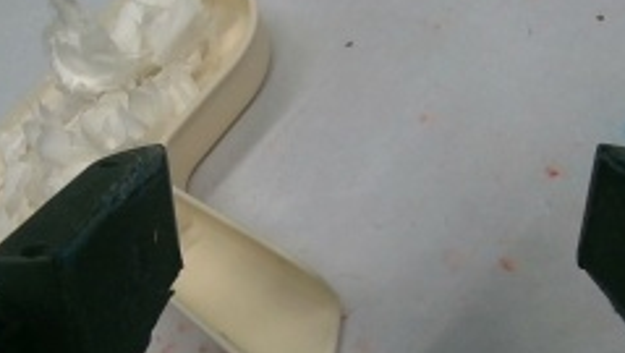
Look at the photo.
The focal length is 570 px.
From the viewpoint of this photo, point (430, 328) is 137 millimetres away.
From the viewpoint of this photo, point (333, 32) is 205 millimetres away.
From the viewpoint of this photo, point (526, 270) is 136 millimetres away.
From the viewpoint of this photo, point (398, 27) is 195 millimetres away.
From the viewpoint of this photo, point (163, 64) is 202 millimetres away.
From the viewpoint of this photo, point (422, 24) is 192 millimetres away.
